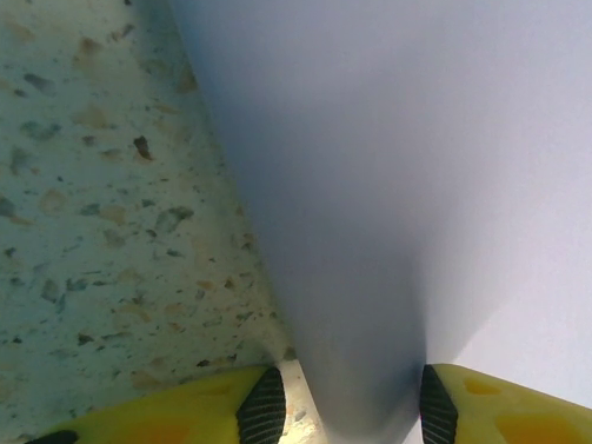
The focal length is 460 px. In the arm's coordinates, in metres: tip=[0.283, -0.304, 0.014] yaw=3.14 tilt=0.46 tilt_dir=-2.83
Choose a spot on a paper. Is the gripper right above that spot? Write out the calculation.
Paper: at (364, 290)
Where the gripper would land: (341, 379)
Offset right in the image ≈ 0.005 m
Offset up in the image ≈ 0.020 m
Image right, in the arm's axes = (cos(yaw), sin(yaw)) = (cos(3.14), sin(3.14)) = (-1.000, 0.002)
Image up, in the arm's axes = (-sin(yaw), cos(yaw)) = (-0.002, -1.000)
Move = offset right × image right + offset up × image up = 0.005 × (-1.000, 0.002) + 0.020 × (-0.002, -1.000) = (-0.005, -0.020) m
New position = tip + move = (0.283, -0.304) + (-0.005, -0.020) = (0.278, -0.324) m
Length of the move = √((-0.005)² + (-0.020)²) = 0.021 m
Lined up (within 0.02 m)? 0.021 ≥ 0.02, so no
